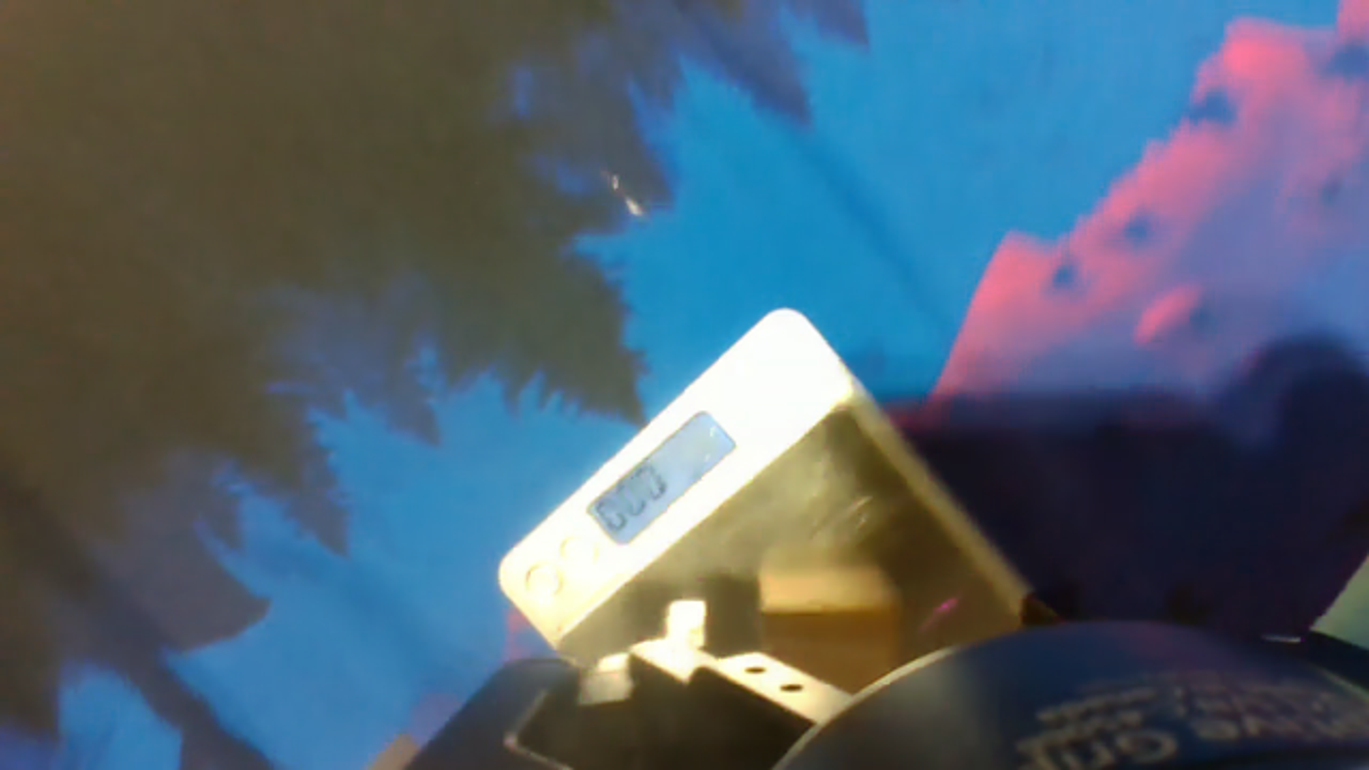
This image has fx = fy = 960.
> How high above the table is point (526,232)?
It's 0 mm up.
